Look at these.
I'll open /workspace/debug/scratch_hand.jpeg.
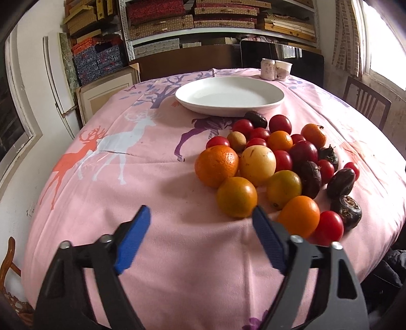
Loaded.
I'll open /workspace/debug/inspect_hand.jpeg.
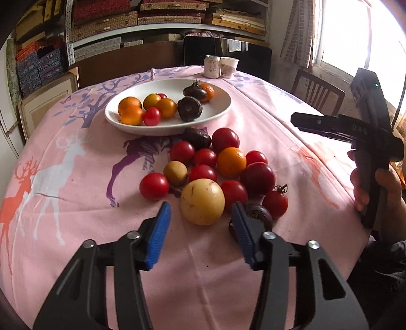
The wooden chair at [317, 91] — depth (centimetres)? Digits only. 68.7
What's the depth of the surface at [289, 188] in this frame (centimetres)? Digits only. 18.0
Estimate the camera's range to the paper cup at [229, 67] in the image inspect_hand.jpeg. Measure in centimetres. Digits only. 50.4
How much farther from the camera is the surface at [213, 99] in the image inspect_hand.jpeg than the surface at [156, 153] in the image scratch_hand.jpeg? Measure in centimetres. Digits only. 9.9
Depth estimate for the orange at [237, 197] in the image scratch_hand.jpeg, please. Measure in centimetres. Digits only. 12.6
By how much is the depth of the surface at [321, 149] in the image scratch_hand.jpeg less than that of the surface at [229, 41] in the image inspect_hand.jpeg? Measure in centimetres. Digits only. 85.5
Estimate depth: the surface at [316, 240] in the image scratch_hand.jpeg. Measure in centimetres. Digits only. 9.8
